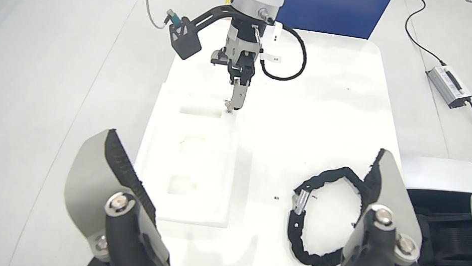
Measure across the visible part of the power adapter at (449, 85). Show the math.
Real size ≈ 28.7 cm
Edges: (436, 66), (463, 105)
Size in the image = √((463 - 436)² + (105 - 66)²) = 47 px
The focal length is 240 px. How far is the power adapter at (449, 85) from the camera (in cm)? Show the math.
Depth = focal length × real size / size in the image = 240 × 28.7 / 47 = 146.6 cm
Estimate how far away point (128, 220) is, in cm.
8.0
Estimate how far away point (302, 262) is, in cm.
42.9
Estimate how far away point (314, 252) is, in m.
0.46
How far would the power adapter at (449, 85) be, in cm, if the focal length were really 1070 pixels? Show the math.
Depth = focal length × real size / size in the image = 1070 × 28.7 / 47 = 653.4 cm
